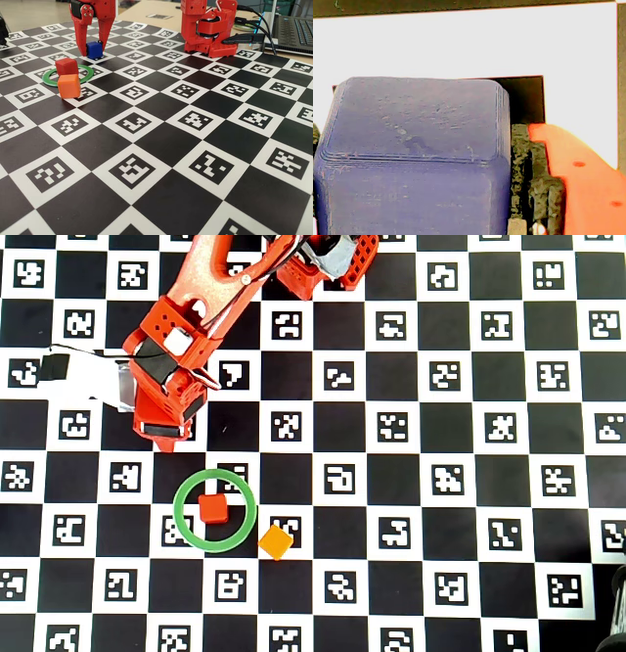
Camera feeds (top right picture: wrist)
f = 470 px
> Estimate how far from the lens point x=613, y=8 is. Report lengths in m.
The depth is 0.057 m.
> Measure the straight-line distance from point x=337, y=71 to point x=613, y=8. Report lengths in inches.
About 1.5 in, straight-line.
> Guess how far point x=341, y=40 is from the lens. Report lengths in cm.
Depth: 6.2 cm.
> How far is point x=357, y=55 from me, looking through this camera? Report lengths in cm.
It's about 6.2 cm away.
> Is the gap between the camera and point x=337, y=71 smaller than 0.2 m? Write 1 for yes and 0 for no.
1
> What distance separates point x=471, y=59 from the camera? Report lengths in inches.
Somewhere near 2.4 in.
